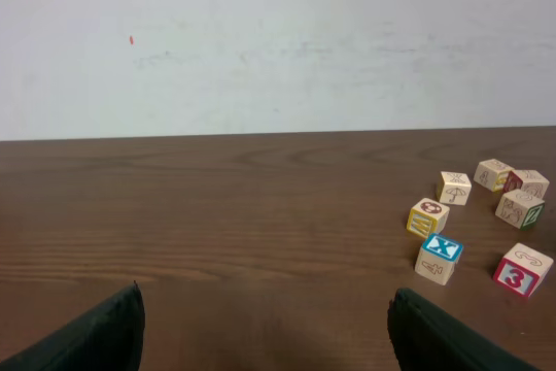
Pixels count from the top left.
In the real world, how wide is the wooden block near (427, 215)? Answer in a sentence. For the wooden block near (427, 215), the width is 3.6 centimeters.
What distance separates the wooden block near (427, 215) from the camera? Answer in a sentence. Along the camera's viewing axis, the wooden block near (427, 215) is 34.5 centimeters out.
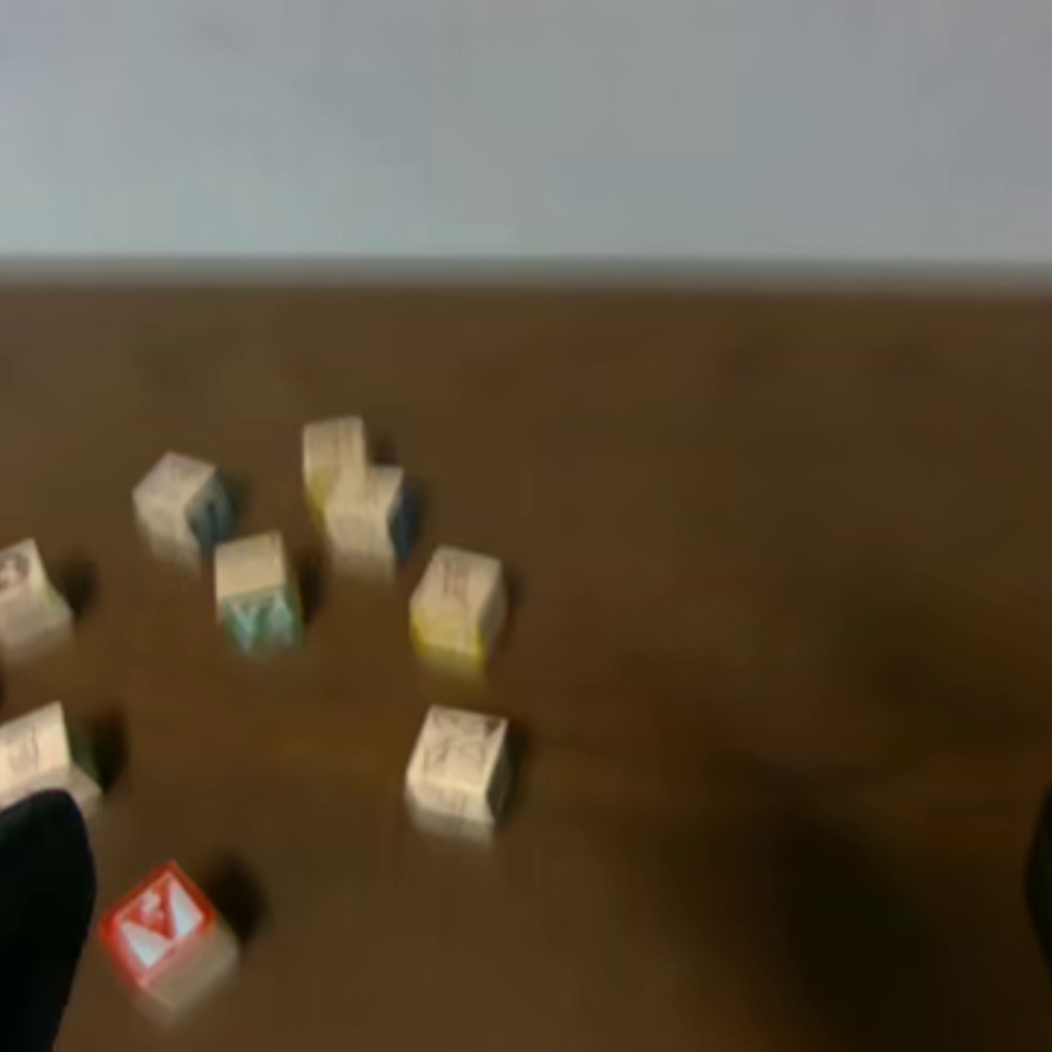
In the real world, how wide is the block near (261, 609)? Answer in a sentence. For the block near (261, 609), the width is 3.2 centimeters.
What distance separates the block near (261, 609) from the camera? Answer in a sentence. Along the camera's viewing axis, the block near (261, 609) is 39.2 centimeters out.
